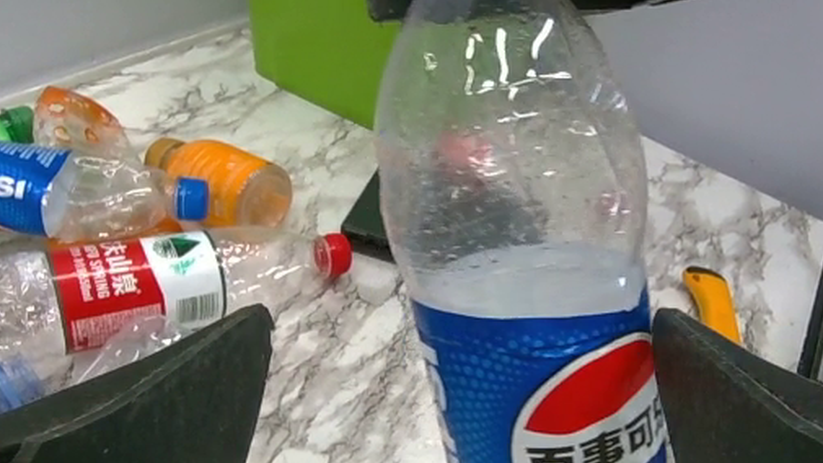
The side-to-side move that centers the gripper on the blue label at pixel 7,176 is 0.298 m to the left.
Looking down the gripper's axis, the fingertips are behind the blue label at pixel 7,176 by 0.207 m.
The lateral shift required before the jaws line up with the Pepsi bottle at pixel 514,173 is 0.012 m to the right.
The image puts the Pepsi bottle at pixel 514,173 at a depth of 0.130 m.
